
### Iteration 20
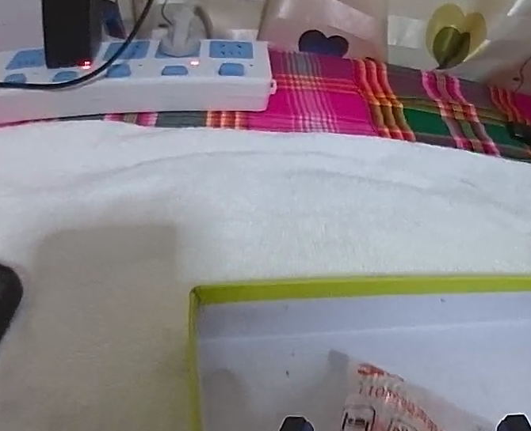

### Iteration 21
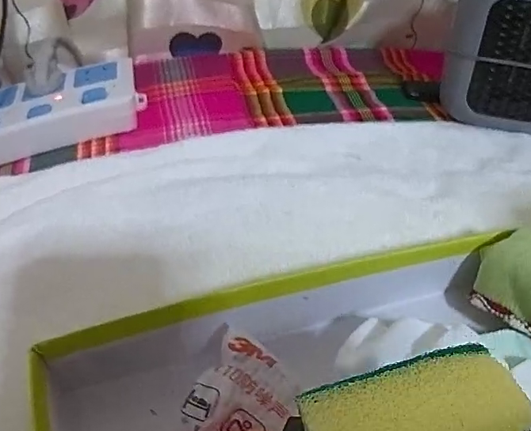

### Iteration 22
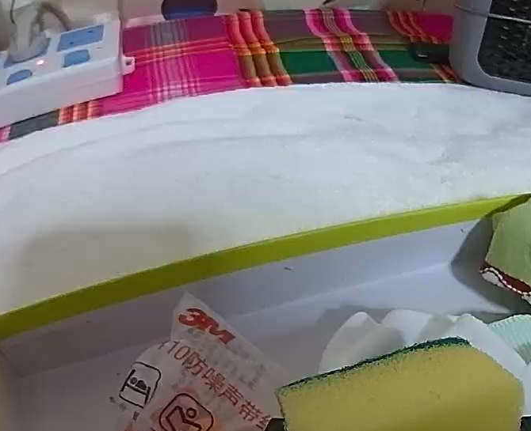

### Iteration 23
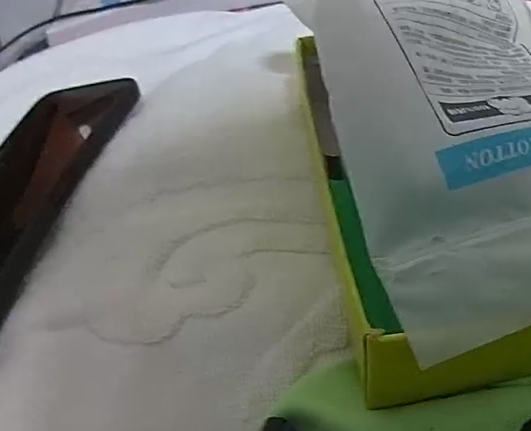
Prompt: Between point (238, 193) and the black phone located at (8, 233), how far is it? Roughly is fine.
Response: about 10cm

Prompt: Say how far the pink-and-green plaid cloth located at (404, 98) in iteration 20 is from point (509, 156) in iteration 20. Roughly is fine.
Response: about 10cm

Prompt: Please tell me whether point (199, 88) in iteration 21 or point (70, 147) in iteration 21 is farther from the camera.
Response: point (199, 88) in iteration 21

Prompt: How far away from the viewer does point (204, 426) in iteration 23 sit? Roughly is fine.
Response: about 12cm

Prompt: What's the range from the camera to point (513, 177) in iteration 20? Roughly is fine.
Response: about 33cm

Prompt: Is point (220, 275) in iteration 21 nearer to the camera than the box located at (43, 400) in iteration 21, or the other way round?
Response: the box located at (43, 400) in iteration 21

